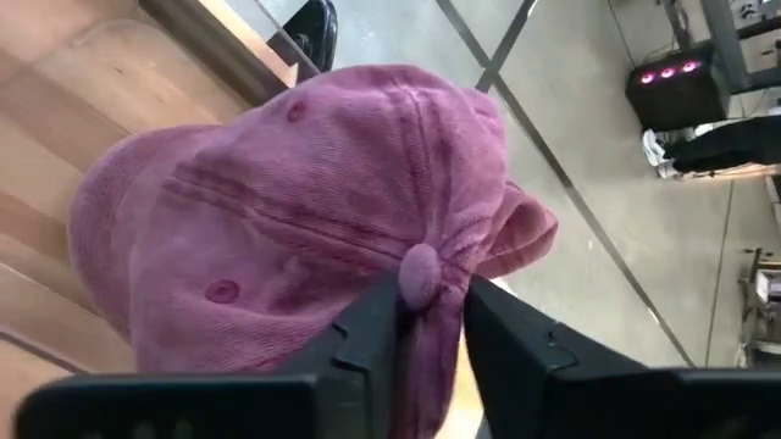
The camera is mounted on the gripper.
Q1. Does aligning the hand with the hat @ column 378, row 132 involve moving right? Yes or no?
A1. No

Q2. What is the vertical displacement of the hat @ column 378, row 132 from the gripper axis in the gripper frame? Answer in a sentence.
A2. In the eye-in-hand camera, the up/down gap between the gripper's aim and the hat @ column 378, row 132 is 4.0cm up.

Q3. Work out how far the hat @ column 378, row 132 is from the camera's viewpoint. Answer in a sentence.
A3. Along the camera's viewing axis, the hat @ column 378, row 132 is 11.3cm out.

